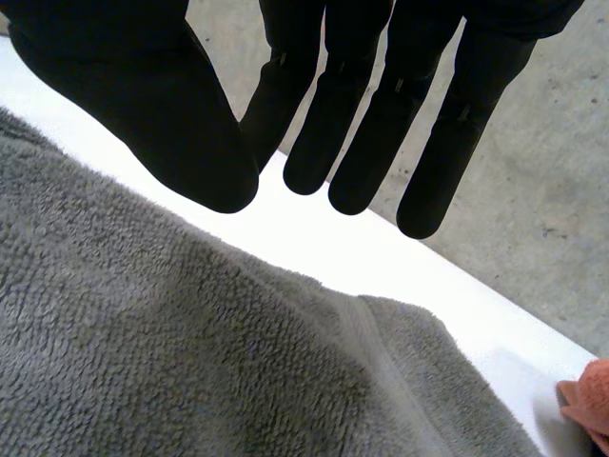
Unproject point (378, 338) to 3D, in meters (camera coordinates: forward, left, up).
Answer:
(0.230, -0.047, -0.069)

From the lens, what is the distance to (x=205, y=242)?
0.15 m

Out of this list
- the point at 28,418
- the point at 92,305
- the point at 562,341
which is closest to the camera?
the point at 28,418

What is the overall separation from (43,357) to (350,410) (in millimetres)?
103

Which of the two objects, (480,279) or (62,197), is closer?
(62,197)

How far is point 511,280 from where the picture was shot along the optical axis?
52.0 centimetres

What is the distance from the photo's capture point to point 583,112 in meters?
0.45

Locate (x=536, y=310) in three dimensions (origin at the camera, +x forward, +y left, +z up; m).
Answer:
(0.513, -0.325, -0.118)

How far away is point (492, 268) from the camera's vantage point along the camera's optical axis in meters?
0.53

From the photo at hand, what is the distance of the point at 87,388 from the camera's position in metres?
0.11

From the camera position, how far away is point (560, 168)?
0.47 metres

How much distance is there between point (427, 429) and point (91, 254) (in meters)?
0.17

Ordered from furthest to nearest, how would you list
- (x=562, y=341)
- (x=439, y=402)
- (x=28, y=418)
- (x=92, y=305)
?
(x=562, y=341) > (x=439, y=402) > (x=92, y=305) > (x=28, y=418)

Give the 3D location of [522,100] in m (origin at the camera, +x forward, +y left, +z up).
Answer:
(0.474, -0.283, 0.159)

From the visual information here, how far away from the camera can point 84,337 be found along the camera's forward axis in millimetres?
116

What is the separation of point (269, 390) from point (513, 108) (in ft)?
1.61

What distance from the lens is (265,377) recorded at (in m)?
0.14

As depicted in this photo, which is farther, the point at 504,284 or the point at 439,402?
the point at 504,284

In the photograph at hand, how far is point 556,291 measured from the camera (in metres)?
0.50

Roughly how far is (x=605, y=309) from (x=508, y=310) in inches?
4.89

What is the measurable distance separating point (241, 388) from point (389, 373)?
99 millimetres

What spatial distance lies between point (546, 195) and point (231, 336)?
0.49 metres
